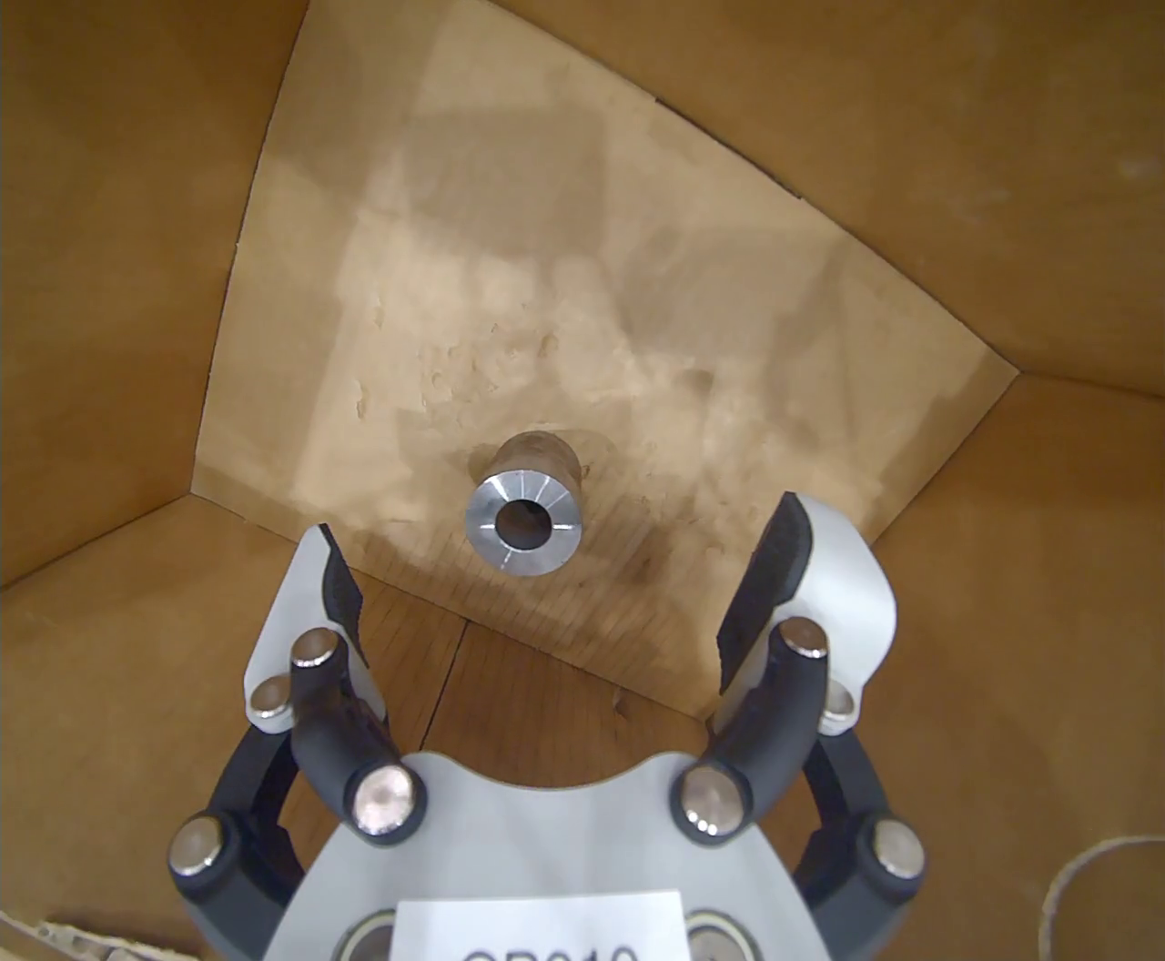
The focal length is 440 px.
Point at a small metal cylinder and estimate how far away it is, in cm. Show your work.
Position in the image: (521, 520)
Edges: (470, 503), (581, 503)
Span in the image = 581 - 470 = 111 px
Actual span ≈ 3.5 cm
Depth = focal length * actual span / span in the image = 440 * 3.5 / 111 = 13.9 cm
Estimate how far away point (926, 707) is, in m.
0.14
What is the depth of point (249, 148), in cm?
13.8
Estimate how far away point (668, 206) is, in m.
0.15
